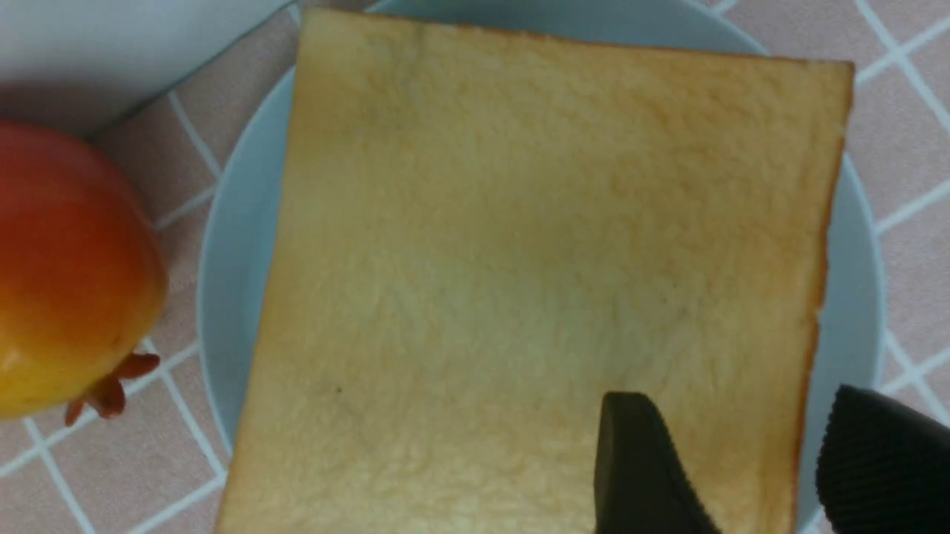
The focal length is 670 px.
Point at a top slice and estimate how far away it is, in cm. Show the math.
Location: (520, 260)
Opposite edges: (270, 271), (817, 327)
Span in the image = √((817 − 270)² + (327 − 271)²) = 550 px
Real span ≈ 13.4 cm
Distance from the camera = focal length × real span / span in the image = 670 × 13.4 / 550 = 16.3 cm
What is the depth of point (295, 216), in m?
0.173
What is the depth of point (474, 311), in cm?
16.7
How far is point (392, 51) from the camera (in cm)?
17.4
